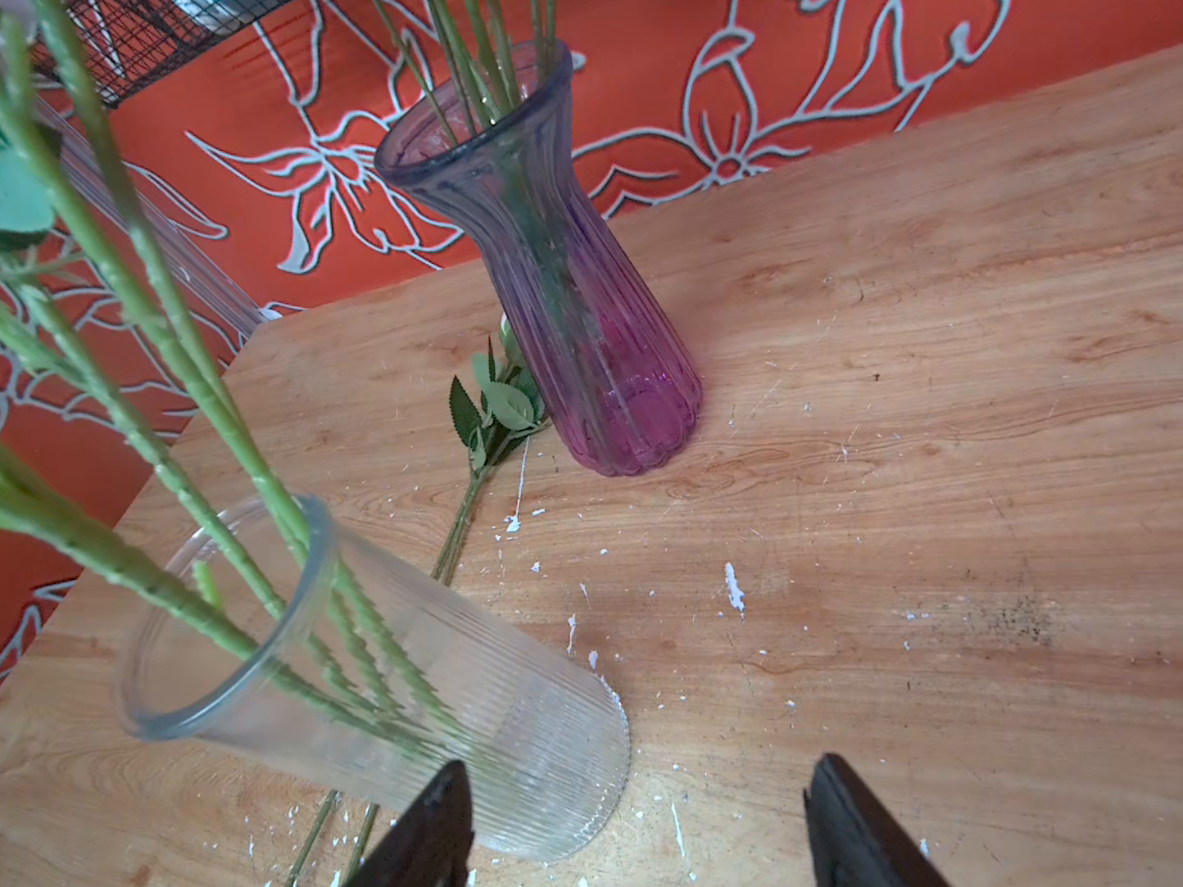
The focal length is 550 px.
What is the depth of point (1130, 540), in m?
0.255
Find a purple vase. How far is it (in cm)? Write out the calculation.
Position in the image: (582, 292)
Edge pixels: (480, 130), (620, 476)
Span in the image = sqrt((620 - 480)^2 + (476 - 130)^2) = 373 px
Physical span ≈ 20.8 cm
Distance = focal length * physical span / span in the image = 550 * 20.8 / 373 = 30.7 cm
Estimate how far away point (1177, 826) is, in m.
0.200
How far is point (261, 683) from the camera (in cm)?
13.3
